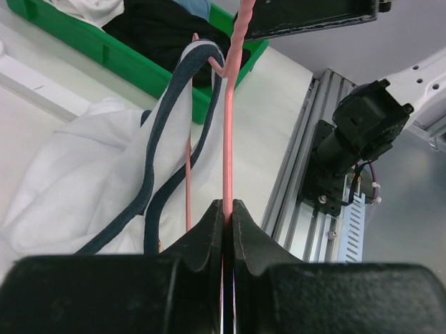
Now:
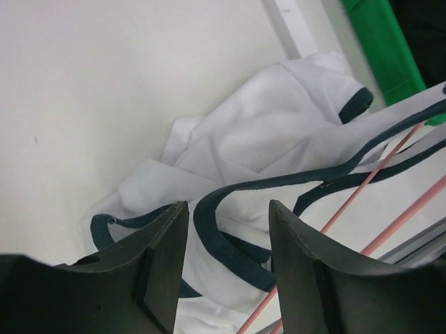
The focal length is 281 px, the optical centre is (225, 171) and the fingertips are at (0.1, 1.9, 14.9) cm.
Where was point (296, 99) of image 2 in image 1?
[88, 151]
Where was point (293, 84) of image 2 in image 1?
[78, 141]
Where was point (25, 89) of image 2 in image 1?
out of view
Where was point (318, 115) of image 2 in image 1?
[115, 153]
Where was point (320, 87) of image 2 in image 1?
[105, 130]
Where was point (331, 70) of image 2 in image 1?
[111, 112]
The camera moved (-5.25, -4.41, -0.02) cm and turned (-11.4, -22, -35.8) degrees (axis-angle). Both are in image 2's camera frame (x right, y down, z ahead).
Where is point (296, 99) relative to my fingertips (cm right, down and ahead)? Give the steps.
Same point in image 1: (88, 151)
Lens distortion: small
Corrected for the turn = (88, 151) rotated by (11.4, 22, 35.8) degrees = (247, 57)
Shift in x = 247 - 296 = -49 px
Pixels from centre = 247 - 225 = 22 px
Depth = (focal length * move right - pixels from centre * move ahead) / shift = (281 * (-5.25) - 22 * (-0.02)) / (-49) = (-1475.25 - (-0.44)) / (-49) = -1474.81 / (-49) = 30.1 cm
Right of the camera = (x - centre x) * depth / focal length = (296 - 225) * 30.1 / 281 = 7.6 cm
Down from the camera = (y - centre y) * depth / focal length = (99 - 171) * 30.1 / 281 = -7.7 cm
From the fingertips = (right, down, depth) - fingertips = (7.6, -7.7, 30.1) - (0.1, 1.9, 14.9) = (7.5, -9.6, 15.2) cm
Is that point where the fingertips would close? no
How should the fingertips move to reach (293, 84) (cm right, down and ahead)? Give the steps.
Same point in image 1: (78, 141)
Lens distortion: small
Corrected for the turn = (78, 141) rotated by (11.4, 22, 35.8) degrees = (245, 44)
Shift in x = 245 - 293 = -48 px
Pixels from centre = 245 - 225 = 20 px
Depth = (focal length * move right - pixels from centre * move ahead) / shift = (281 * (-5.25) - 20 * (-0.02)) / (-48) = (-1475.25 - (-0.4)) / (-48) = -1474.85 / (-48) = 30.7 cm
Right of the camera = (x - centre x) * depth / focal length = (293 - 225) * 30.7 / 281 = 7.4 cm
Down from the camera = (y - centre y) * depth / focal length = (84 - 171) * 30.7 / 281 = -9.5 cm
From the fingertips = (right, down, depth) - fingertips = (7.4, -9.5, 30.7) - (0.1, 1.9, 14.9) = (7.3, -11.4, 15.8) cm
Is that point where the fingertips would close? no
